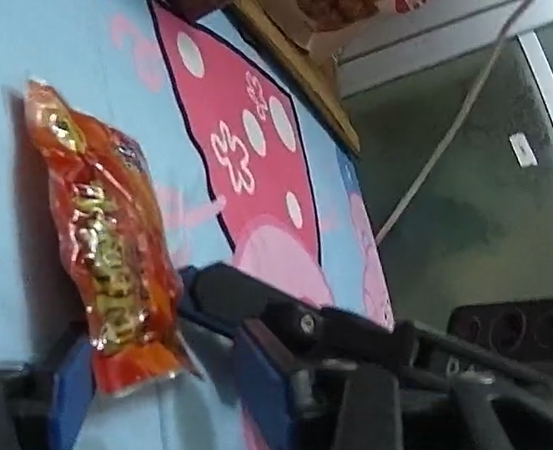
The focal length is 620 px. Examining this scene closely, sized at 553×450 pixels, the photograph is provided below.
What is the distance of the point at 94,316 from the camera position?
0.155 m

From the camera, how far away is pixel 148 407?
0.186 meters

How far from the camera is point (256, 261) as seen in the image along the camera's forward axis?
0.302m

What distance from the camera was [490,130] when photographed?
0.681 metres

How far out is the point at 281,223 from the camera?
35.3cm

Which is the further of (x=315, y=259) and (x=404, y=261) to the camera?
(x=404, y=261)

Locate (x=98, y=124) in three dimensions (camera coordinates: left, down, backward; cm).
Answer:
(5.3, -3.0, -18.0)

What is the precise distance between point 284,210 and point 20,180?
8.56 inches

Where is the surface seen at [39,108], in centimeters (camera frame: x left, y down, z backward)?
(6.6, -3.3, -16.2)

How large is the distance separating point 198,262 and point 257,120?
5.95 inches

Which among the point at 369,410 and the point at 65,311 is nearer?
the point at 369,410

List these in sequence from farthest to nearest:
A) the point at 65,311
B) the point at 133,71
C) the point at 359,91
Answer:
the point at 359,91 → the point at 133,71 → the point at 65,311

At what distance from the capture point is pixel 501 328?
27.3 cm

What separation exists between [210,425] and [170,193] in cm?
9.0

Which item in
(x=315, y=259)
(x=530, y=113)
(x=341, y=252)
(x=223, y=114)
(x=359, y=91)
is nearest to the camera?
(x=223, y=114)

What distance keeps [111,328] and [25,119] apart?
0.209 ft

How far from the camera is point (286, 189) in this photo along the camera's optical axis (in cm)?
37.9

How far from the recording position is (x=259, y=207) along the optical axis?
0.328 m

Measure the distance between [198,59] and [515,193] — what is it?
469 millimetres

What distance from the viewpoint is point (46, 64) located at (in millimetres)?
183

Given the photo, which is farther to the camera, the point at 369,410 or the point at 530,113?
the point at 530,113

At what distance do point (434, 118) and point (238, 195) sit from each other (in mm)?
465

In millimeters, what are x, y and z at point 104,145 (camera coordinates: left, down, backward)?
(51, -23, -178)
